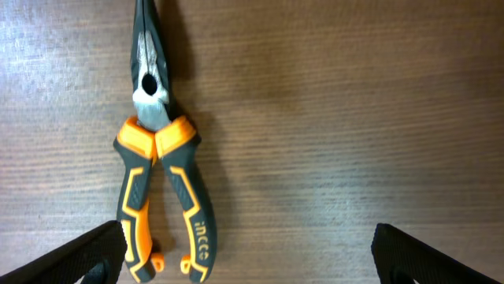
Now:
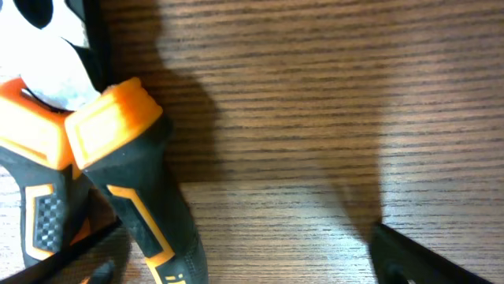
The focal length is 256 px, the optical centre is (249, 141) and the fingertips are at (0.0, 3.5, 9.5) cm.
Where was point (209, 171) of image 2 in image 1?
[218, 166]
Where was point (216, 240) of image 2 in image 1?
[221, 213]
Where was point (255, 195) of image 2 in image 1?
[245, 181]
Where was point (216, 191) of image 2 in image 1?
[221, 179]
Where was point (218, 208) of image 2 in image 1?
[223, 191]
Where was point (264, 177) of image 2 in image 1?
[249, 170]
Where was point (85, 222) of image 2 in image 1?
[148, 196]
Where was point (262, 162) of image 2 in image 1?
[248, 161]
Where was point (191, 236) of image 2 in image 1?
[209, 202]
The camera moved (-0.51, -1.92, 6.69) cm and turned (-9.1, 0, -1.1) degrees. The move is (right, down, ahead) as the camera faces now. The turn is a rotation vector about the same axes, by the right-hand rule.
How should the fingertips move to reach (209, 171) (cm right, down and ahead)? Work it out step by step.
Match in image 1: (218, 166)
Lens distortion: small
With the camera's turn undone = (218, 166) rotated by (9.1, 0, 1.1) degrees = (218, 125)
Disparity in y = 125 − 171 = -46 px
Pixels from centre = 125 − 141 = -16 px
Depth = (focal length × move down − pixels from centre × move ahead) / disparity = (256 × (-1.92) − (-16) × 6.69) / (-46) = (-491.52 − (-107.04)) / (-46) = -384.48 / (-46) = 8.4 cm
Right of the camera = (x − centre x) × depth / focal length = (209 − 249) × 8.4 / 256 = -1.3 cm
Down from the camera = (y − centre y) × depth / focal length = (171 − 141) × 8.4 / 256 = 1.0 cm
Offset = (right, down, depth) − fingertips = (-1.3, 1.0, 8.4) − (0.0, 3.5, 9.5) = (-1.3, -2.5, -1.1) cm
If I closed now, would that point be between the fingertips? no
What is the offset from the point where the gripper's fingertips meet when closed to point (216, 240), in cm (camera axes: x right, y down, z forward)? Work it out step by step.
Match in image 1: (221, 213)
Lens distortion: small
With the camera's turn undone = (221, 213) rotated by (9.1, 0, 1.1) degrees = (221, 170)
Disparity in y = 170 − 240 = -70 px
Pixels from centre = 170 − 141 = 29 px
Depth = (focal length × move down − pixels from centre × move ahead) / disparity = (256 × (-1.92) − 29 × 6.69) / (-70) = (-491.52 − 194.01) / (-70) = -685.53 / (-70) = 9.8 cm
Right of the camera = (x − centre x) × depth / focal length = (216 − 249) × 9.8 / 256 = -1.3 cm
Down from the camera = (y − centre y) × depth / focal length = (240 − 141) × 9.8 / 256 = 3.8 cm
Offset = (right, down, depth) − fingertips = (-1.3, 3.8, 9.8) − (0.0, 3.5, 9.5) = (-1.3, 0.3, 0.3) cm
If I closed now, would that point be between the fingertips? yes
